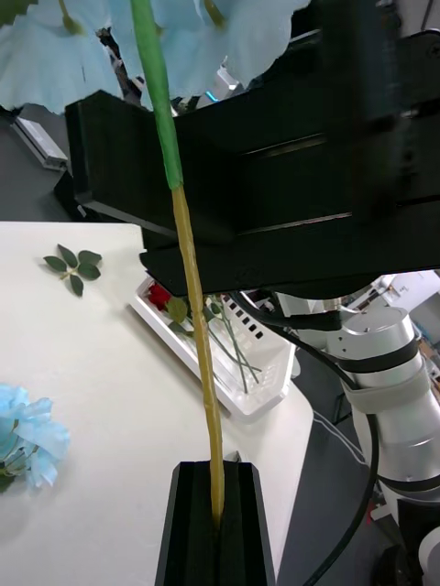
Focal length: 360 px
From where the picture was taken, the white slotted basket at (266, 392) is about 733 mm away.
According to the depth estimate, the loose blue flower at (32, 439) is 358 mm from the camera.
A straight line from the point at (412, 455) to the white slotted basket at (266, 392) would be 434 mm long.
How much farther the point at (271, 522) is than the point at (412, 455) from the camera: 296 mm.
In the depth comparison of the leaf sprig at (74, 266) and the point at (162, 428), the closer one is the point at (162, 428).
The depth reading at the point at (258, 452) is 707 mm.
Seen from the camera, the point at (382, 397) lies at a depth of 278 mm.
